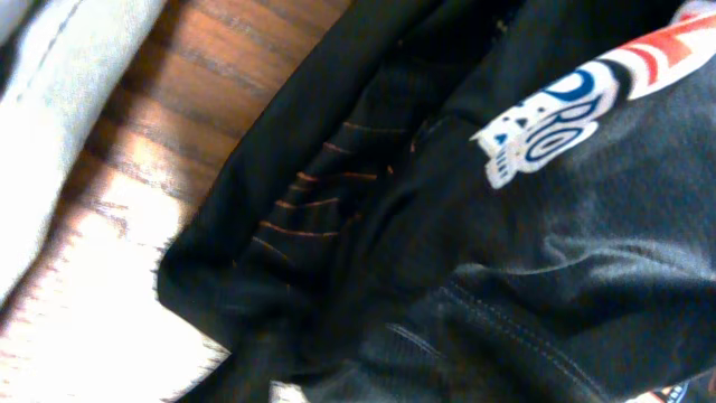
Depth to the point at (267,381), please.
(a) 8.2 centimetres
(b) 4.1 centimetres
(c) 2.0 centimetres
(a)
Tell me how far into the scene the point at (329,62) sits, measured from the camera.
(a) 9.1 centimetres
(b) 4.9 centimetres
(a)
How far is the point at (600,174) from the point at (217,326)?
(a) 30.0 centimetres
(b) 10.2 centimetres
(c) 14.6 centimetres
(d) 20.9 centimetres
(b)
